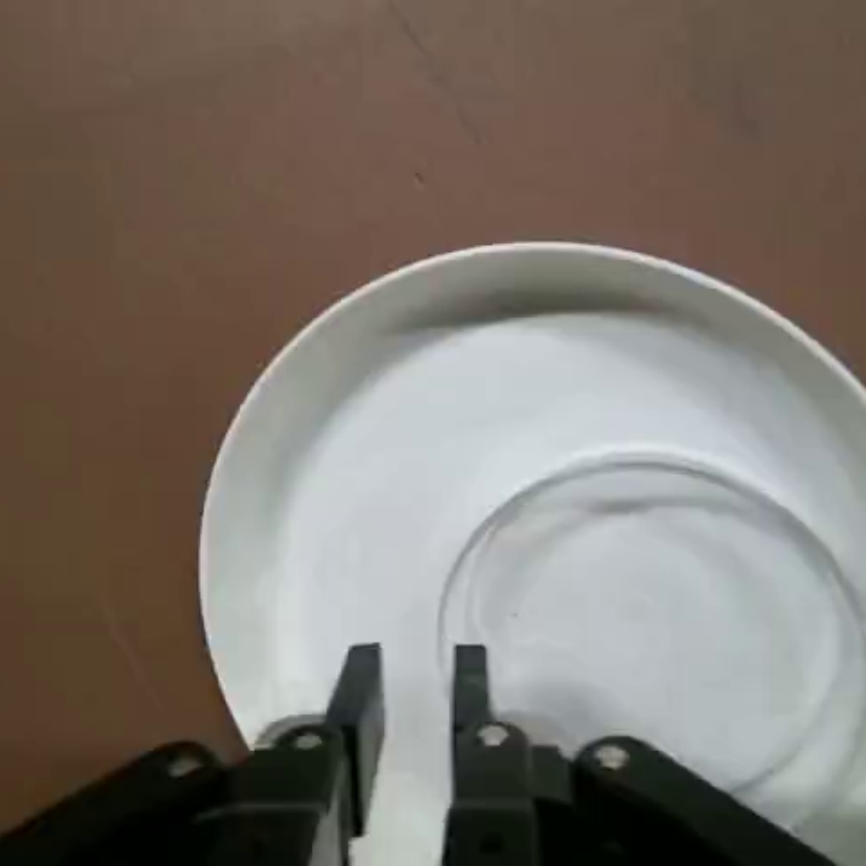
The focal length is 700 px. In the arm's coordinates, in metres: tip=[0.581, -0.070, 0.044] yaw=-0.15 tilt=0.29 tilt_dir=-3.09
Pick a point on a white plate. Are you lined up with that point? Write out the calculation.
White plate: pixel (482, 370)
Spot straight below the gripper: (468, 609)
Offset right in the image ≈ 0.004 m
Offset up in the image ≈ 0.066 m
Image right, in the arm's axes = (cos(yaw), sin(yaw)) = (cos(-0.15), sin(-0.15)) = (0.989, -0.149)
Image up, in the arm's axes = (-sin(yaw), cos(yaw)) = (0.149, 0.989)
Move = offset right * image right + offset up * image up = 0.004 * (0.989, -0.149) + 0.066 * (0.149, 0.989) = (0.014, 0.065) m
Target = tip + move = (0.581, -0.070) + (0.014, 0.065) = (0.595, -0.005) m
Distance to move = sqrt(0.014^2 + 0.065^2) = 0.066 m
Lined up (within 0.02 m)? 0.066 >= 0.02, so no
